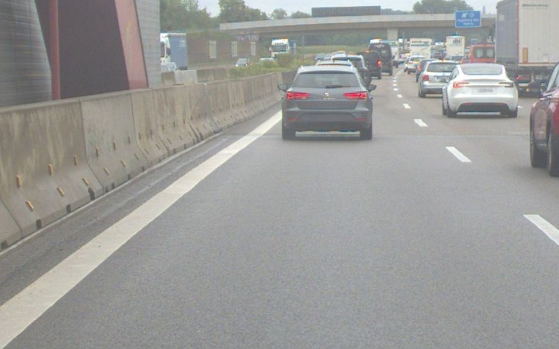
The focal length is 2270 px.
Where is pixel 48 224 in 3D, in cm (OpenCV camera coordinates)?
(-187, 40, 1857)

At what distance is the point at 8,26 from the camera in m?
35.0

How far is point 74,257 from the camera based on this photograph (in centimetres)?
1731

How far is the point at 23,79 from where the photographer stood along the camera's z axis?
1440 inches

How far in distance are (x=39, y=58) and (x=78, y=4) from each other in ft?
14.0

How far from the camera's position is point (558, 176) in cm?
2889

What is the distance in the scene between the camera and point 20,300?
14228mm

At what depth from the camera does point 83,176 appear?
2164 centimetres

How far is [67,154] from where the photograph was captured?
21.0 m

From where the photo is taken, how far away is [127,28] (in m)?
38.0

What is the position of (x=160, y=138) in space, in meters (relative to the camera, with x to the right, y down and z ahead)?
(-1.57, -0.48, 30.21)

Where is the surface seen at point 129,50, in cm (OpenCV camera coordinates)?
(-254, -210, 3871)

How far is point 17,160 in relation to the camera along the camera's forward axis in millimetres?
18019
